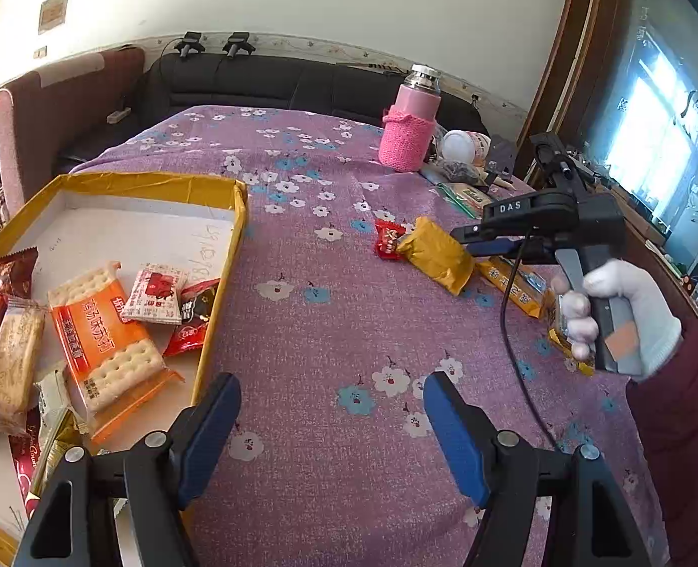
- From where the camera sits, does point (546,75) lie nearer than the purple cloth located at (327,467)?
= no
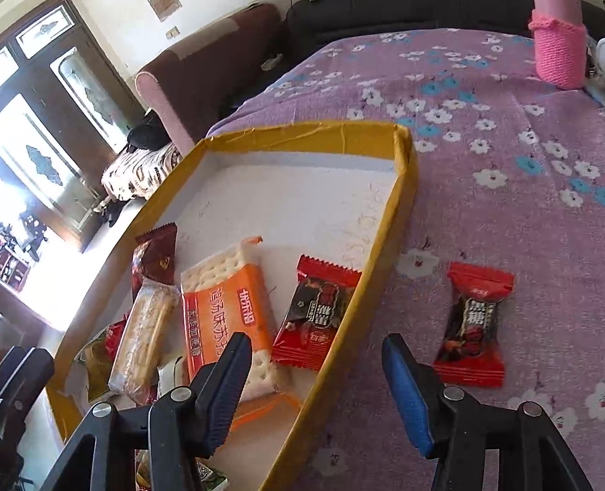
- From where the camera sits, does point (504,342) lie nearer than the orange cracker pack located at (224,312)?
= yes
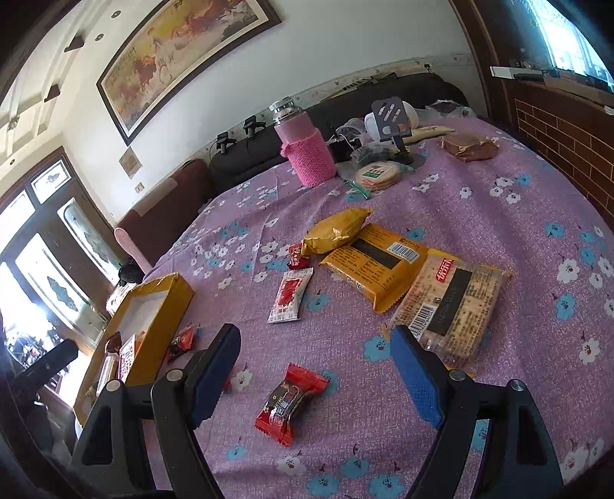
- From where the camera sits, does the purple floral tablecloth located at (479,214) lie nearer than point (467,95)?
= yes
